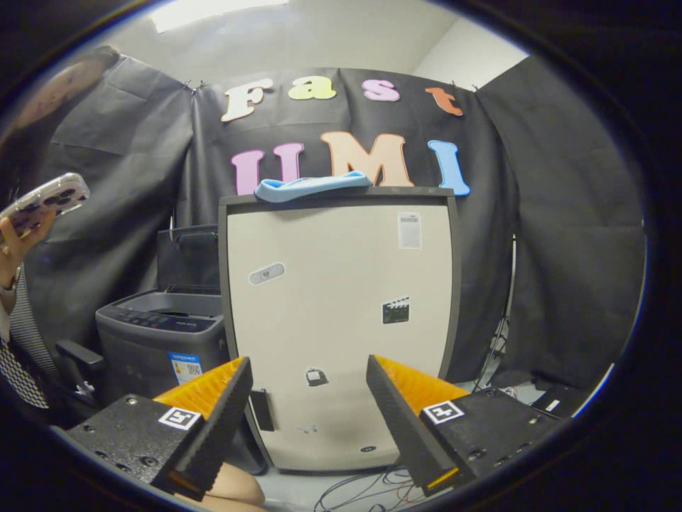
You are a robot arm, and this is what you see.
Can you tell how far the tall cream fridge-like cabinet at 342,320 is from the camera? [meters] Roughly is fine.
~0.31 m

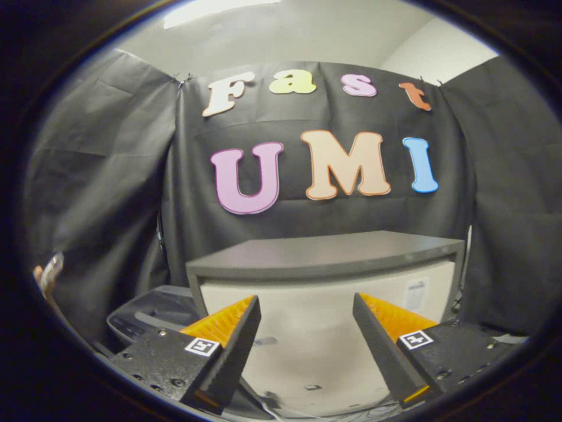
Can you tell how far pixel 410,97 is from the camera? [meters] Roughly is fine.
~0.61 m

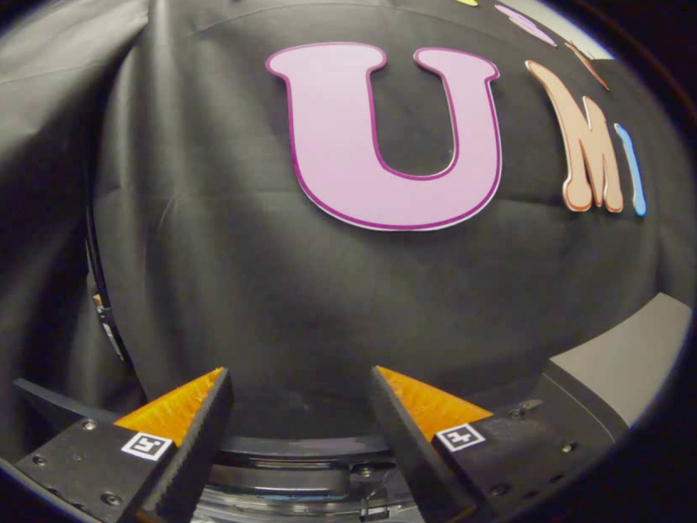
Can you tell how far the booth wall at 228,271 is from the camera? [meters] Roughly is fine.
~0.30 m

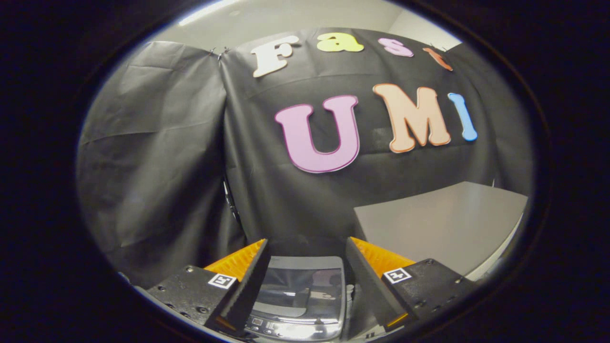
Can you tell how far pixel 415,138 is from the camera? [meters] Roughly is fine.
~0.34 m

